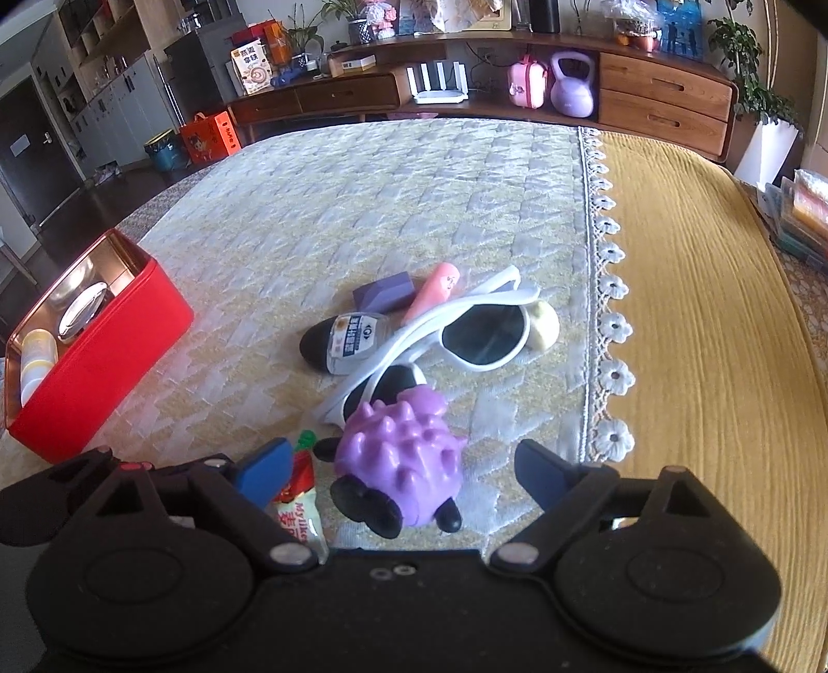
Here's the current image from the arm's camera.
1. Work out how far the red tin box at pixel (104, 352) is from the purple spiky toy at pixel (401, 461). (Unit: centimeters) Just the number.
22.9
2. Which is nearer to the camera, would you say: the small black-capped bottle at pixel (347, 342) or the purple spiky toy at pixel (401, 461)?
purple spiky toy
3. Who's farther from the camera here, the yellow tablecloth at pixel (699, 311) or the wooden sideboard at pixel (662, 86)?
wooden sideboard
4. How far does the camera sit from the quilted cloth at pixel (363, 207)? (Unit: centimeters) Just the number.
31.8
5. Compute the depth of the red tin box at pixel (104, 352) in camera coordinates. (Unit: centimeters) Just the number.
21.0
